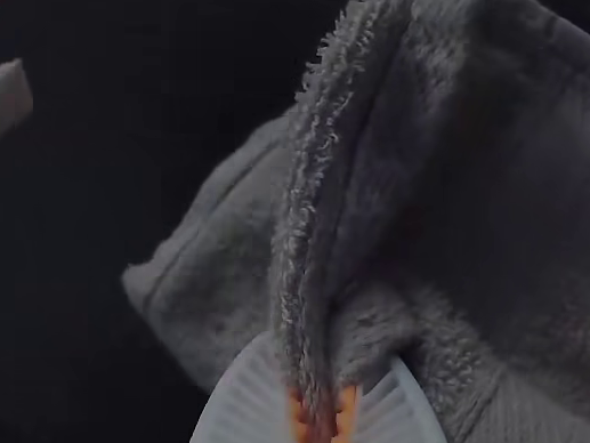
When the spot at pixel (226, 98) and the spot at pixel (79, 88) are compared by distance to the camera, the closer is the spot at pixel (226, 98).
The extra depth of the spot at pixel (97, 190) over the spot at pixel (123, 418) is 0.046 metres.
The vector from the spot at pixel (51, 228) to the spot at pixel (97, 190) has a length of 0.037 metres.
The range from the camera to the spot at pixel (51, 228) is 0.284 metres.
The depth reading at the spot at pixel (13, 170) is 0.321 metres.
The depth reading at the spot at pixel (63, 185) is 0.287 metres.
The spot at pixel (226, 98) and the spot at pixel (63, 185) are 0.103 metres apart.
